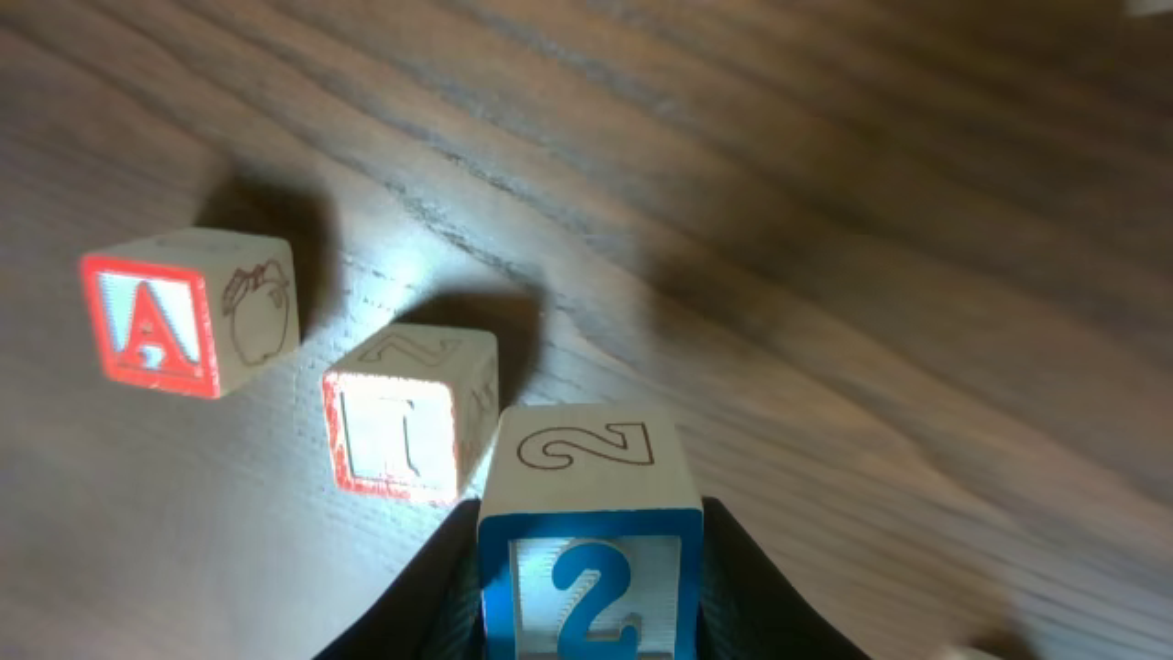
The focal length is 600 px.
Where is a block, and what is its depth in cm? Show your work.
Pixel: (592, 514)
Opposite edges: (479, 533), (702, 530)
Size in the image = √((702 − 479)² + (533 − 530)²) = 223 px
Actual size ≈ 2.9 cm
Depth = focal length × actual size / size in the image = 600 × 2.9 / 223 = 7.8 cm
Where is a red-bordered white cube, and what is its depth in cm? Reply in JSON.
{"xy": [409, 387], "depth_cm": 12.2}
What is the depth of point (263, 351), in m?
0.143
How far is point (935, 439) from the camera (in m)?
0.139
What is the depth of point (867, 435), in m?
0.141
